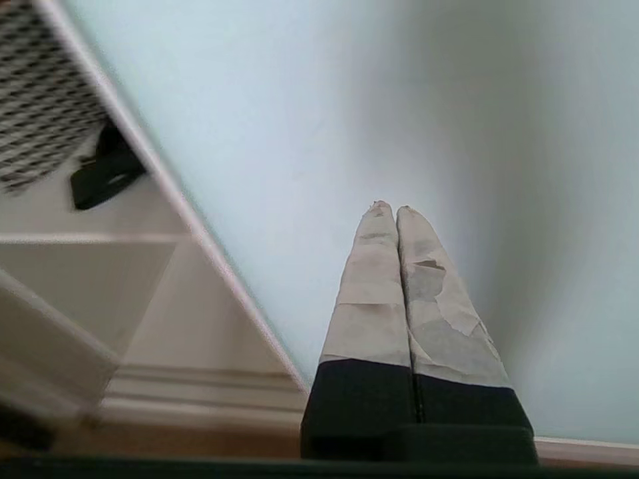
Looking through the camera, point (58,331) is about 85 cm away.
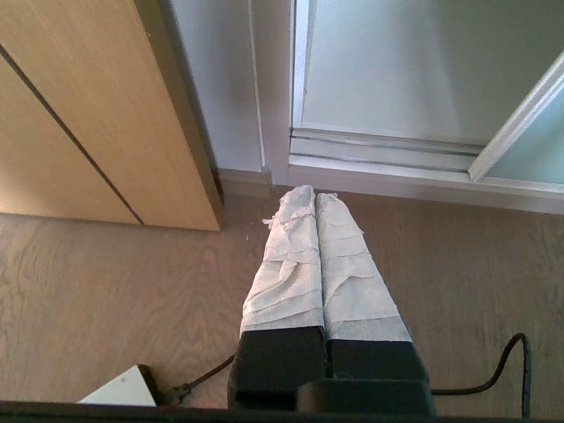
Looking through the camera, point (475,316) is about 69 cm away.
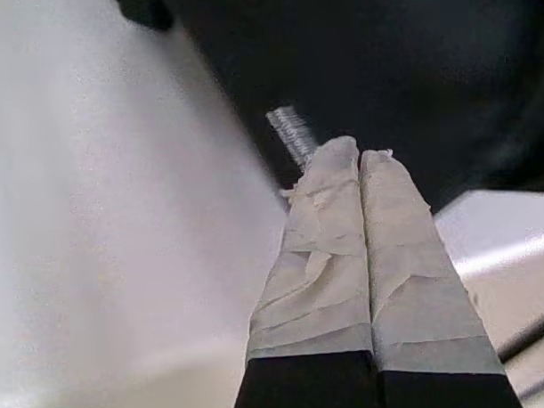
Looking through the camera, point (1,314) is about 31 cm away.
